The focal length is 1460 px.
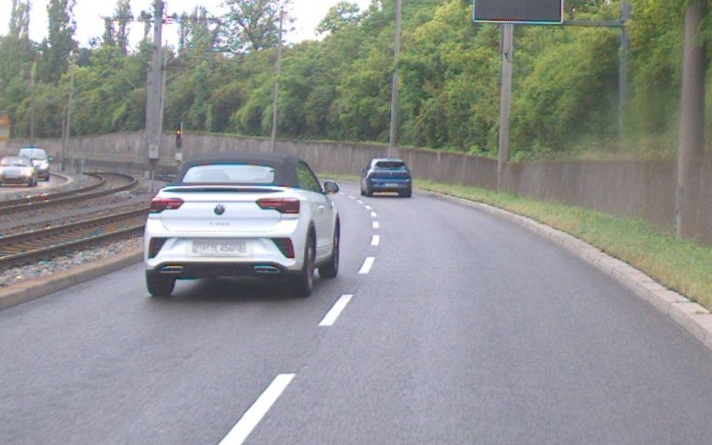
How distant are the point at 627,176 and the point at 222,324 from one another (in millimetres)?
16386

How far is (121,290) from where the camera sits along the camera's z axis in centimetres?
1756

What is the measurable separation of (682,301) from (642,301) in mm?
1386

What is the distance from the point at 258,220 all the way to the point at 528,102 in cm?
3712

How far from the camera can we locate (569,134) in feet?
139

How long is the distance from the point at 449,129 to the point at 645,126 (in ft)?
140

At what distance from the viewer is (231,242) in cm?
1503

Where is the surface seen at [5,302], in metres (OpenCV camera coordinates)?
(-3.38, 0.74, 15.02)

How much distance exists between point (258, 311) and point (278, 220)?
35.4 inches

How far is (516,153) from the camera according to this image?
55.0 m

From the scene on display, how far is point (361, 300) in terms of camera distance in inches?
628

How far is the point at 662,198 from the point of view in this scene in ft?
80.0

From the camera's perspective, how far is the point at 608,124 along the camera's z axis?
4128cm

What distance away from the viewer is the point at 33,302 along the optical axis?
15.9m

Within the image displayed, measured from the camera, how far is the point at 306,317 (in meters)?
14.8

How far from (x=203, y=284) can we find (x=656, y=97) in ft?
67.9

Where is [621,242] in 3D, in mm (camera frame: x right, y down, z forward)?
(3799, 292, 20796)

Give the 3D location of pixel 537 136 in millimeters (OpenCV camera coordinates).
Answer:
(6390, -2880, 51538)
